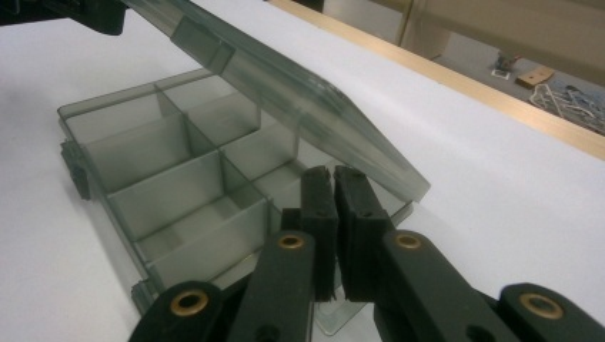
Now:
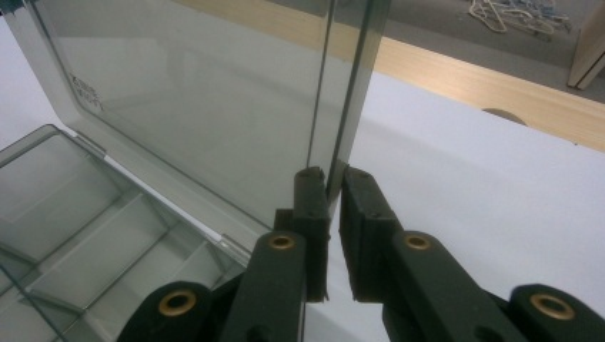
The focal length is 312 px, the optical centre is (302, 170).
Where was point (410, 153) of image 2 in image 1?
[495, 156]
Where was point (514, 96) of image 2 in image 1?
[590, 143]
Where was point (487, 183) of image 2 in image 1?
[565, 191]
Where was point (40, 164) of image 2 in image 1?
[208, 90]
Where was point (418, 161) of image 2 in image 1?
[503, 163]
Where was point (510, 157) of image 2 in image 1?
[587, 179]
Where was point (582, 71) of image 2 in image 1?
out of view
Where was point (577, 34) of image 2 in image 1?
out of view
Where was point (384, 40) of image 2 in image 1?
[470, 80]
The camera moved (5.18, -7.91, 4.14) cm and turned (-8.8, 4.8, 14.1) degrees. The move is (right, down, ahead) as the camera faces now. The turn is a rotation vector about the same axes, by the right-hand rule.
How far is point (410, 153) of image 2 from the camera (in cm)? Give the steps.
In image 1: (495, 156)
Lens distortion: small
With the camera's turn undone = (495, 156) rotated by (8.8, -4.8, -14.1) degrees = (451, 66)
Shift in y = 66 - 153 = -87 px
Pixels from centre = 66 - 170 = -104 px
Depth = (focal length * move down - pixels from centre * move ahead) / shift = (312 * (-7.91) - (-104) * 4.14) / (-87) = (-2467.92 - (-430.56)) / (-87) = -2037.36 / (-87) = 23.4 cm
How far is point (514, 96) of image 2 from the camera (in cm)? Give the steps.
In image 1: (590, 143)
Lens distortion: small
With the camera's turn undone = (590, 143) rotated by (8.8, -4.8, -14.1) degrees = (535, 33)
Shift in y = 33 - 96 = -63 px
Pixels from centre = 33 - 170 = -137 px
Depth = (focal length * move down - pixels from centre * move ahead) / shift = (312 * (-7.91) - (-137) * 4.14) / (-63) = (-2467.92 - (-567.18)) / (-63) = -1900.74 / (-63) = 30.2 cm
